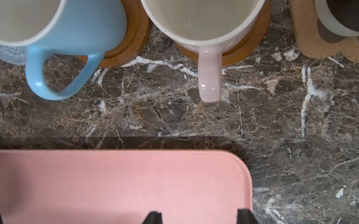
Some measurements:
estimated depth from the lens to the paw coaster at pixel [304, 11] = 7.9 inches
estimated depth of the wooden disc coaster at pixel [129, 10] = 9.4 inches
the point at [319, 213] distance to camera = 8.7 inches
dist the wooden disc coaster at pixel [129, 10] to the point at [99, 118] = 4.9 inches
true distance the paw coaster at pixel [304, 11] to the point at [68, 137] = 11.9 inches
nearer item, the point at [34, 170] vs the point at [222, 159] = the point at [222, 159]
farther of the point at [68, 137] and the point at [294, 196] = the point at [68, 137]
